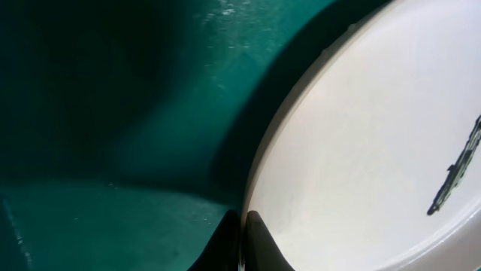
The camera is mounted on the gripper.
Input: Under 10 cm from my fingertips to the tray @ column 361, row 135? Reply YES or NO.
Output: YES
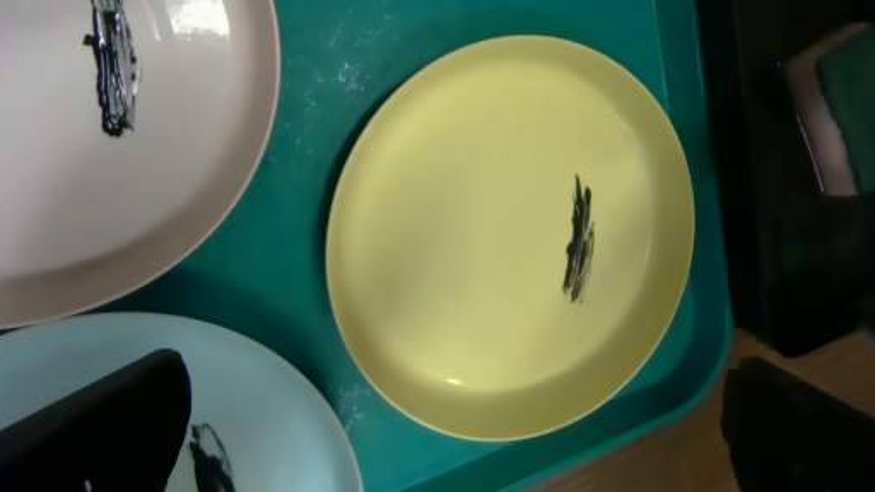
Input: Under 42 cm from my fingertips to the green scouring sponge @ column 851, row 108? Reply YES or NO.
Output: YES
